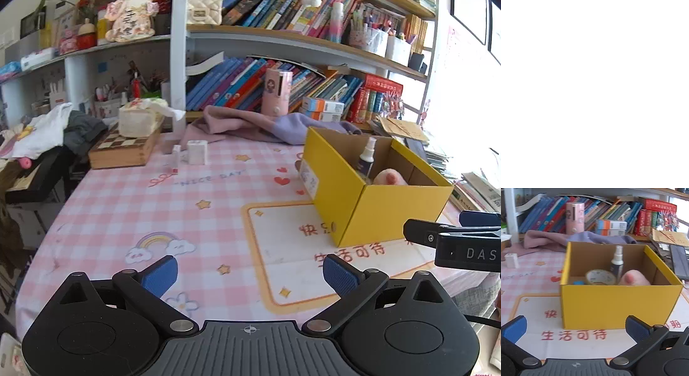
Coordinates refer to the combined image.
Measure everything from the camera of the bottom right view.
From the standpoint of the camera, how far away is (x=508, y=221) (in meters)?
0.606

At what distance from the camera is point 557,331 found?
0.309m

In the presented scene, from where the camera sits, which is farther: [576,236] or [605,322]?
[576,236]

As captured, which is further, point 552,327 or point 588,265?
point 588,265

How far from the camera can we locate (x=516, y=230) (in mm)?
642

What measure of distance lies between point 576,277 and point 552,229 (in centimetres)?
39.4

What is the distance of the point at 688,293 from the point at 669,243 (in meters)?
0.232

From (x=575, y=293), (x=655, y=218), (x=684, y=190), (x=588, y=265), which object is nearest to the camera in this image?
(x=575, y=293)

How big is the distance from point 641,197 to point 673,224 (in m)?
0.234

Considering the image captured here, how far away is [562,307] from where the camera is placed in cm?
27.7

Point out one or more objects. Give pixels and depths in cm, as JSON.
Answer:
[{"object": "spray bottle", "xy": [617, 262], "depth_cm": 42.3}, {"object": "pink plush toy", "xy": [634, 278], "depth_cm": 36.6}, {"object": "yellow cardboard box", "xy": [617, 304], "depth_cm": 28.2}, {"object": "tape roll", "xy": [601, 278], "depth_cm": 45.8}]

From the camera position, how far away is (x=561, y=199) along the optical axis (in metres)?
0.666

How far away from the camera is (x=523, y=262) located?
1.797ft

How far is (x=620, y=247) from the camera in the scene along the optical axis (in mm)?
408

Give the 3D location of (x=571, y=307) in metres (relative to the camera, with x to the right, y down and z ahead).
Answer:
(-0.042, 0.046, 0.278)

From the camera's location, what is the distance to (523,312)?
1.122 ft

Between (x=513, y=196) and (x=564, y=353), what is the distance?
67.9 cm

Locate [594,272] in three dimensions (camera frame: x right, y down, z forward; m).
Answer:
(-0.002, -0.029, 0.445)
